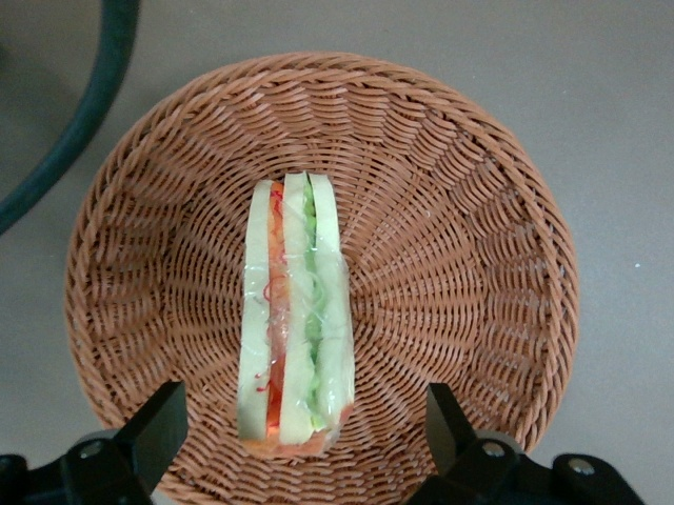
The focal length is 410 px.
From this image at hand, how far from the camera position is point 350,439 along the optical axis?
283 mm

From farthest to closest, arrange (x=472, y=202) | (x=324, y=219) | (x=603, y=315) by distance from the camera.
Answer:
(x=603, y=315)
(x=472, y=202)
(x=324, y=219)

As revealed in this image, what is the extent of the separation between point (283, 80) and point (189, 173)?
8.5 cm

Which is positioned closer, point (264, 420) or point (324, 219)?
point (264, 420)

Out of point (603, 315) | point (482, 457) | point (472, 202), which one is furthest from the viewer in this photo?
point (603, 315)

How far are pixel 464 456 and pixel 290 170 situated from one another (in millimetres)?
201

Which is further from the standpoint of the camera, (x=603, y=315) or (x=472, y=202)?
(x=603, y=315)

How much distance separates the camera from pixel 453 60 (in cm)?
25.9

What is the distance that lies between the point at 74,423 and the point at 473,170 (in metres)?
0.338

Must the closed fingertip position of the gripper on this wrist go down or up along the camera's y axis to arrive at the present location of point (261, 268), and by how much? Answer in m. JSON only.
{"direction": "up", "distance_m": 0.047}

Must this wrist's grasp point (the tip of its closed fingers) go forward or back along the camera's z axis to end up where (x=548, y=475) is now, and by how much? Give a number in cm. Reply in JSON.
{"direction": "back", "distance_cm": 6.3}

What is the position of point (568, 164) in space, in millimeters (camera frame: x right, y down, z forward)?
(149, -61, 266)

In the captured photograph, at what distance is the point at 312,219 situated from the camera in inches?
8.82

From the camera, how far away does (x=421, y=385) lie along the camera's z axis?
27.5cm

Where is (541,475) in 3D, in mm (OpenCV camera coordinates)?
(50, 54, 101)

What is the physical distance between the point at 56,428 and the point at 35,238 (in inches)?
5.77

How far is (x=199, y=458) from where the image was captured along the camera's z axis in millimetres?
266

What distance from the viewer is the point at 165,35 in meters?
0.264

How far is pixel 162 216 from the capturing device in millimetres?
260

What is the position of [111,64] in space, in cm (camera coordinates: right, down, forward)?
(-15.1, -12.8, 26.8)

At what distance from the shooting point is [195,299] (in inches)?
10.83

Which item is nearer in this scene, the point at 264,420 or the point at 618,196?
the point at 264,420

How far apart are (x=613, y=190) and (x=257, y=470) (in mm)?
302

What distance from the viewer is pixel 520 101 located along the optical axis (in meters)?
0.261

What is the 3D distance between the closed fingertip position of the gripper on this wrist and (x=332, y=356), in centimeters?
2.0

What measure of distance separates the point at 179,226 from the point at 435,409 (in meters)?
0.206

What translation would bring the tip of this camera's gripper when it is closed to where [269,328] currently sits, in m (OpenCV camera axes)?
(-0.020, -0.020, 0.022)
